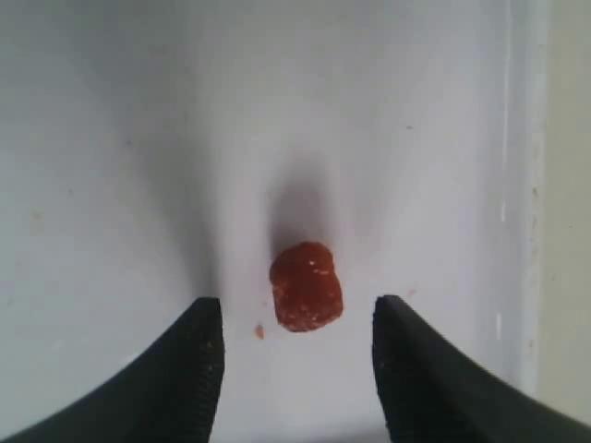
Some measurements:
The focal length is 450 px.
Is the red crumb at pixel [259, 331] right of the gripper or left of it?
For the red crumb at pixel [259, 331], it's left.
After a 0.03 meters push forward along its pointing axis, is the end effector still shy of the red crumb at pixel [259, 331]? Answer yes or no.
no
